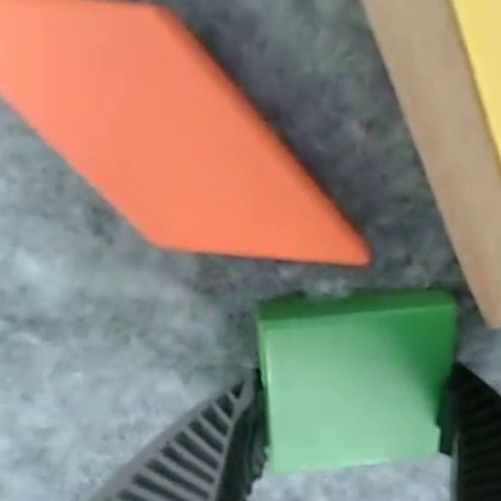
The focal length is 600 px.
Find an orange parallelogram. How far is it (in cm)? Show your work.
Location: (153, 137)
Opposite edges: (86, 180), (209, 54)
Apparent size = √((209 − 86)² + (180 − 54)²) = 176 px
Physical size ≈ 2.6 cm
Distance from the camera = focal length × physical size / apparent size = 600 × 2.6 / 176 = 8.9 cm
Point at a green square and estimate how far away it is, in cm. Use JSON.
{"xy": [353, 378], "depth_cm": 10.9}
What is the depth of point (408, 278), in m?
0.11
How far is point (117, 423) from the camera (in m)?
0.12
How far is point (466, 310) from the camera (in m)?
0.12
